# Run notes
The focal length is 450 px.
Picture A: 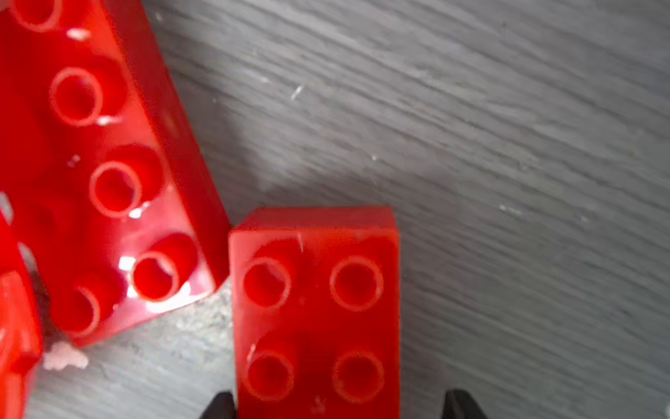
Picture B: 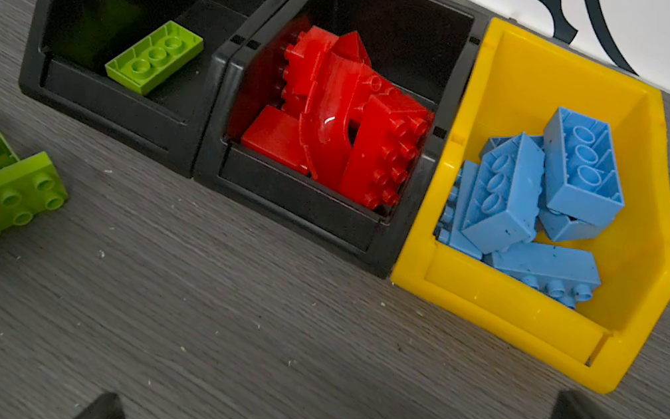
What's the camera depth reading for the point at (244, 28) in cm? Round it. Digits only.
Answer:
25
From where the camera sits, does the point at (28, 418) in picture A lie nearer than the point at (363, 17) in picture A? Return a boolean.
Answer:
false
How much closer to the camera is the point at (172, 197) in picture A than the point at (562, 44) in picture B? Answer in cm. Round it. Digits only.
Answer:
38
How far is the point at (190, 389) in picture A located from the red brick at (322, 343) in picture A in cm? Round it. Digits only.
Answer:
5
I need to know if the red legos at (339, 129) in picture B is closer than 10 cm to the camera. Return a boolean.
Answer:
false
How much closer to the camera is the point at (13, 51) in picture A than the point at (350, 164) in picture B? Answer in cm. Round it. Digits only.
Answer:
18
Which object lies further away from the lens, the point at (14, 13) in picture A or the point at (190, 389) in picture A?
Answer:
point at (190, 389) in picture A
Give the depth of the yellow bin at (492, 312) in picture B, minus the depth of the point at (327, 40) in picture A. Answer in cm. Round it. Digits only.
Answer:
13
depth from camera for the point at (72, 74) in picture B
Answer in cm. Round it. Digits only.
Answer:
26
